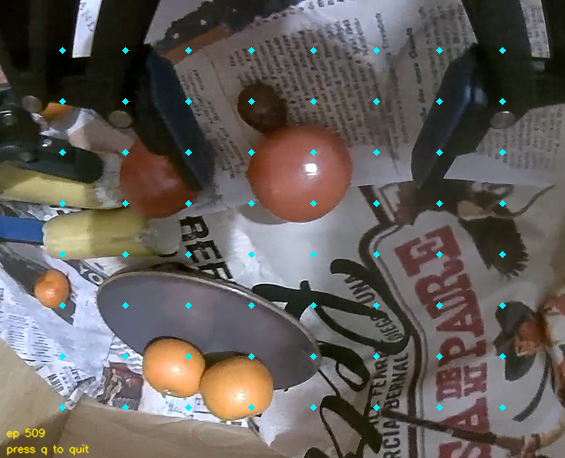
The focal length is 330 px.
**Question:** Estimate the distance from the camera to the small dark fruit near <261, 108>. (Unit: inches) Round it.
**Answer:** 6 inches

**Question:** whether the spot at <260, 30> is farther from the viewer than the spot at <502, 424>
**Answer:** no

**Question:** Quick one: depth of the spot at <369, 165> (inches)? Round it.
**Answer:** 7 inches

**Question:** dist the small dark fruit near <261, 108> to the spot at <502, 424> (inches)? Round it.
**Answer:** 9 inches

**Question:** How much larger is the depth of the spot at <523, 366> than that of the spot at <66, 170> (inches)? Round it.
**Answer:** 1 inch

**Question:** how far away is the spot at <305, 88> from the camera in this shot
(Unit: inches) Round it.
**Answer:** 6 inches

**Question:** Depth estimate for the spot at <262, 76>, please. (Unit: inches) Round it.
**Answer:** 6 inches

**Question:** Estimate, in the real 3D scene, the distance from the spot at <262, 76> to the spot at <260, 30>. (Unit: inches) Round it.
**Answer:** 1 inch

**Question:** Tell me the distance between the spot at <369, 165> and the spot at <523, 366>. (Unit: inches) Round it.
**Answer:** 7 inches

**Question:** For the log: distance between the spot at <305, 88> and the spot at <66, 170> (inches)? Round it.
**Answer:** 5 inches

